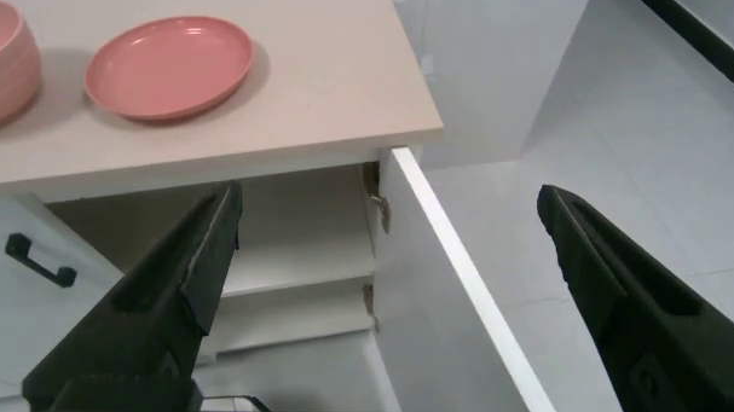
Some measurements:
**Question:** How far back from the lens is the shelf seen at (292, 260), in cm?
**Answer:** 71 cm

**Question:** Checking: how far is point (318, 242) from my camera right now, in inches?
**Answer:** 29 in

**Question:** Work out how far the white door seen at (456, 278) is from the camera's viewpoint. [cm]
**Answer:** 33 cm

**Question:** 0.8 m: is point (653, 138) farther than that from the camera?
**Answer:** Yes

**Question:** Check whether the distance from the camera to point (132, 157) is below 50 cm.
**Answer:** Yes

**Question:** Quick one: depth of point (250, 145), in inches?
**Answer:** 15 in

